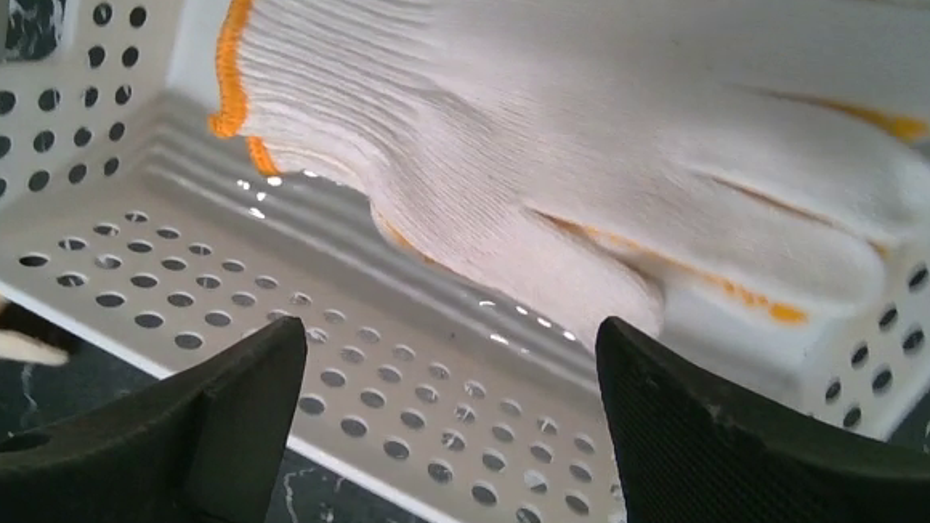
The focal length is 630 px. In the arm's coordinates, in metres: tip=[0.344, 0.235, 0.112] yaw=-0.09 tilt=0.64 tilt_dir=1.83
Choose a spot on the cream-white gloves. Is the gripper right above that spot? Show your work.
Cream-white gloves: at (589, 127)
Going straight down, the gripper lands at: (504, 252)
Gap right in the image ≈ 0.026 m
Gap up in the image ≈ 0.042 m
Image right, in the arm's axes = (cos(yaw), sin(yaw)) = (cos(-0.09), sin(-0.09)) = (0.996, -0.090)
Image up, in the arm's axes = (-sin(yaw), cos(yaw)) = (0.090, 0.996)
Move = gap right × image right + gap up × image up = 0.026 × (0.996, -0.090) + 0.042 × (0.090, 0.996) = (0.030, 0.039) m
Target = tip + move = (0.344, 0.235) + (0.030, 0.039) = (0.374, 0.274) m
Distance to move = √(0.030² + 0.039²) = 0.049 m
Lined up (within 0.02 m)? 0.049 ≥ 0.02, so no
